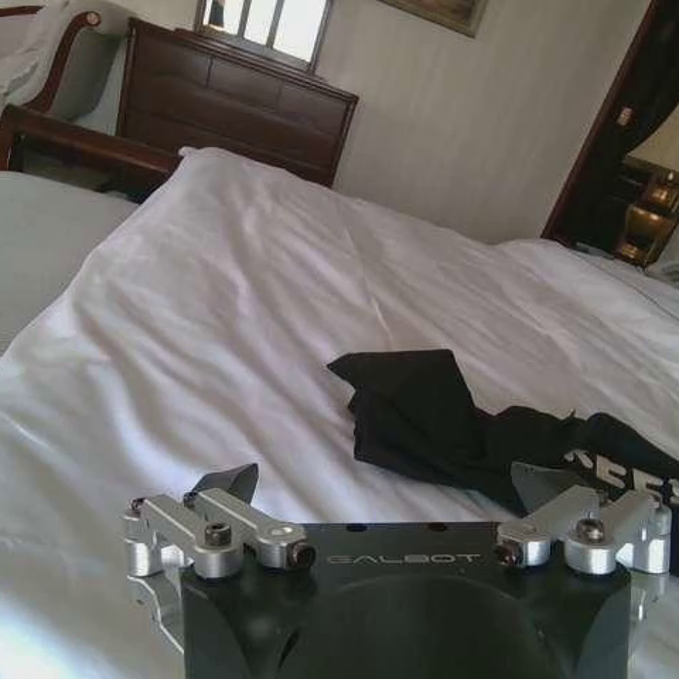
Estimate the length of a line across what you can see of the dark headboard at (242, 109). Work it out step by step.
Actual size ≈ 112.6 cm
Edges: (124, 75), (344, 140)
Apparent size = √((344 - 124)² + (140 - 75)²) = 229 px
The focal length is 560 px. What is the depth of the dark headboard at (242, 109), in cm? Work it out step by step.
Depth = focal length · actual size / apparent size = 560 · 112.6 / 229 = 275.4 cm
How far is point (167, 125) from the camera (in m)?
2.822
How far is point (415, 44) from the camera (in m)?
3.232
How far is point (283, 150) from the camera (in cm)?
295.7
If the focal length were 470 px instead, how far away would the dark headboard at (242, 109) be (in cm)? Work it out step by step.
Depth = focal length · actual size / apparent size = 470 · 112.6 / 229 = 231.1 cm
